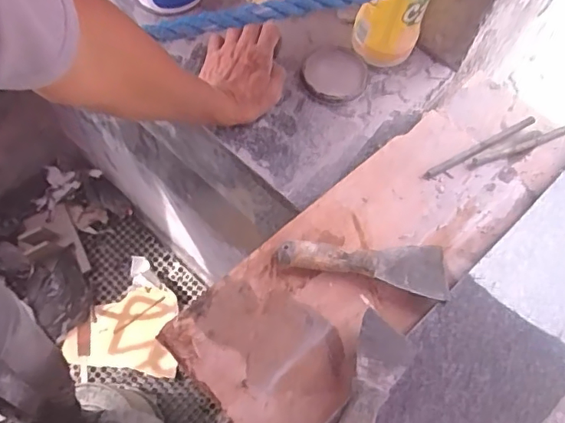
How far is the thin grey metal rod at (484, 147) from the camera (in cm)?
64.5
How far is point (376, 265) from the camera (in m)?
0.56
